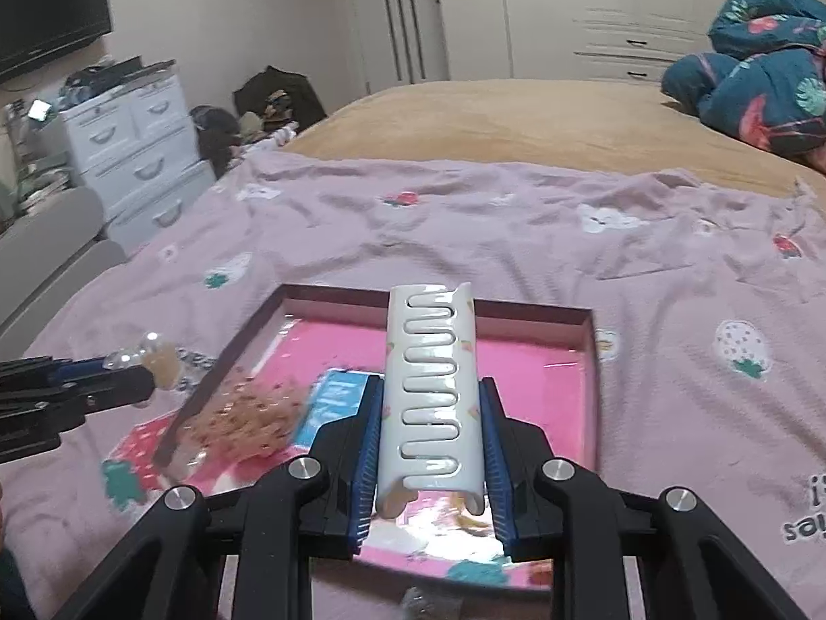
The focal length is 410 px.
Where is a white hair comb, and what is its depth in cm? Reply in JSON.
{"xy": [432, 433], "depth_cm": 10.0}
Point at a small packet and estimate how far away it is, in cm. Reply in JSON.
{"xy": [428, 618], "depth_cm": 16.8}
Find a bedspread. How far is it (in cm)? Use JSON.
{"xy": [762, 375], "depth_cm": 25.8}
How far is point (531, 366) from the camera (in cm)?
33.2
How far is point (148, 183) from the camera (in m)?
1.212
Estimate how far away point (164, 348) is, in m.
0.189
